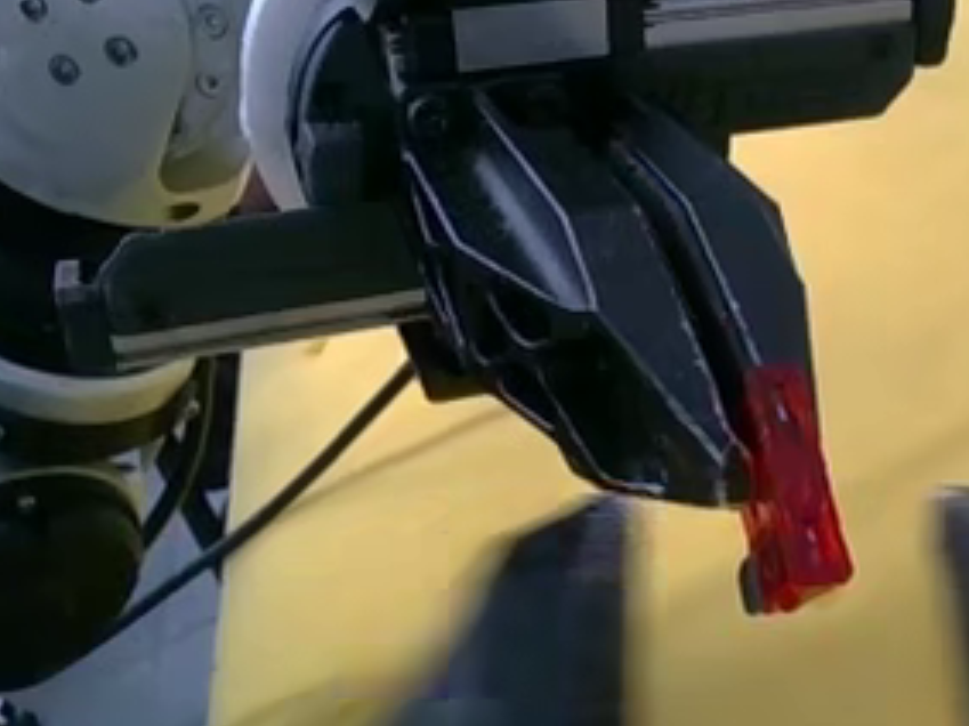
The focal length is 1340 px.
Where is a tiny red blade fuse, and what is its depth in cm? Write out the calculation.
Location: (792, 525)
Opposite edges: (792, 366), (801, 602)
Apparent size = √((801 − 792)² + (602 − 366)²) = 236 px
Physical size ≈ 1.8 cm
Distance = focal length × physical size / apparent size = 1340 × 1.8 / 236 = 10.2 cm
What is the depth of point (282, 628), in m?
0.422
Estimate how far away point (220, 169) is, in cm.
26.3
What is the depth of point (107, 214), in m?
0.262
